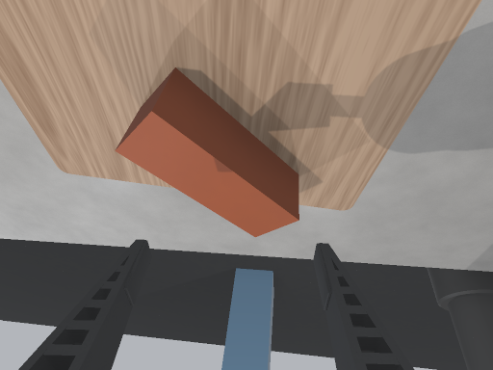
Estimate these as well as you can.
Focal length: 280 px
Straight-line range from the fingertips to point (x=126, y=243): 33 cm.
The fingertips would come level with the block after a forward move of 6 cm.
The lateral shift required before the jaws line up with the block is 2 cm to the left.
To be level with point (x=400, y=35), the gripper must still advance 9 cm.
